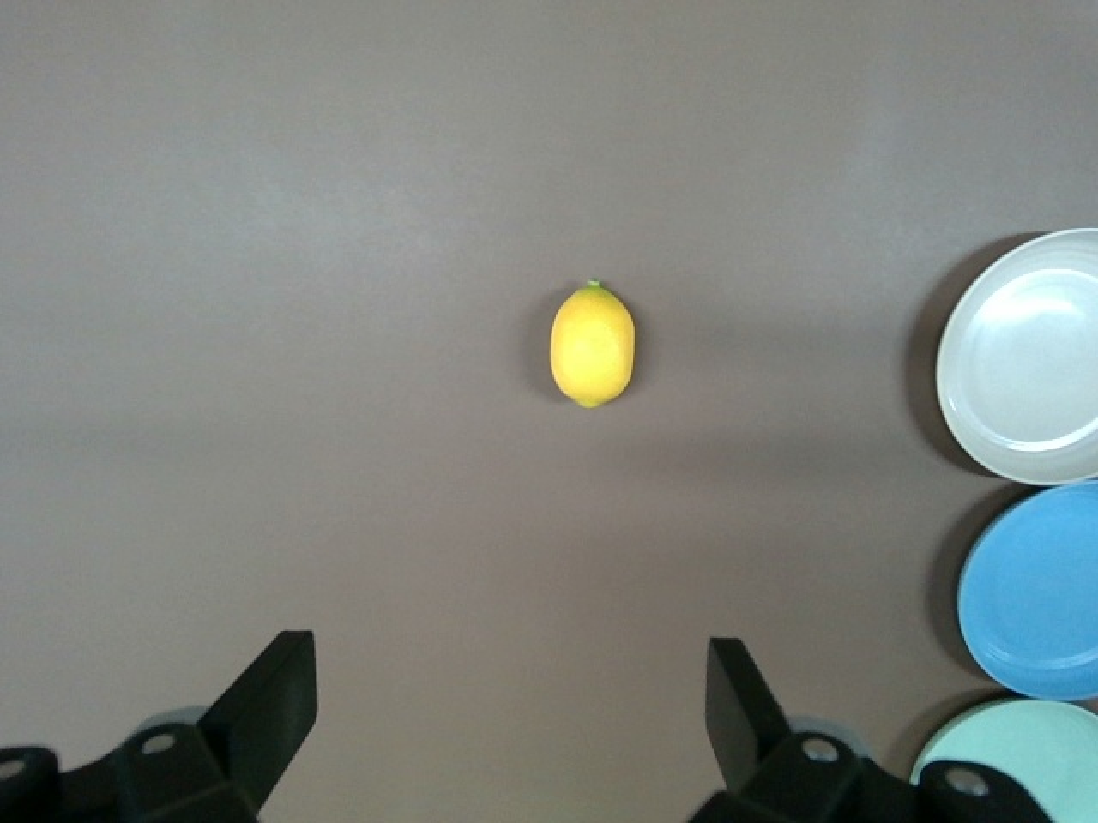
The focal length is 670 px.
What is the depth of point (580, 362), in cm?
47.5
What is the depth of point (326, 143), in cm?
49.9
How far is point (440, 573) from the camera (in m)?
0.571
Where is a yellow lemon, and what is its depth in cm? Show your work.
Position in the image: (592, 345)
Endpoints: (592, 280), (592, 407)
Size in the image = 407 - 280 = 127 px
True size ~ 9.4 cm
Distance from the camera = focal length * true size / size in the image = 670 * 9.4 / 127 = 49.6 cm
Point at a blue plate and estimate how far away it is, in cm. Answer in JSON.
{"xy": [1038, 592], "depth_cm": 56.6}
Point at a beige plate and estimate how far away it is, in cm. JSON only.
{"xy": [1026, 354], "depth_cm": 52.2}
